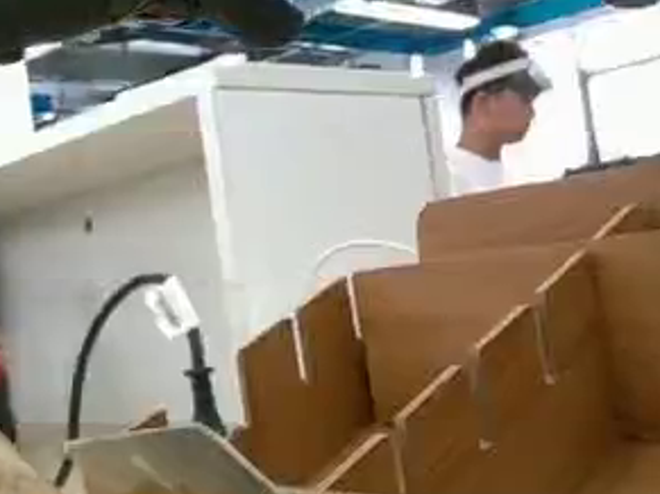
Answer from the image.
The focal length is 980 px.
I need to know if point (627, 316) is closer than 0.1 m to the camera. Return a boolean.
false

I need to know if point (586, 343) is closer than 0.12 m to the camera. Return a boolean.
false

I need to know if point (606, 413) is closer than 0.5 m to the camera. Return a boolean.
true

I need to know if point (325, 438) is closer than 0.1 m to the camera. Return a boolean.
false

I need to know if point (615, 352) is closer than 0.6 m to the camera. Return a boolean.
true

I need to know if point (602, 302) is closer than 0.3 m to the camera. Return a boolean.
true

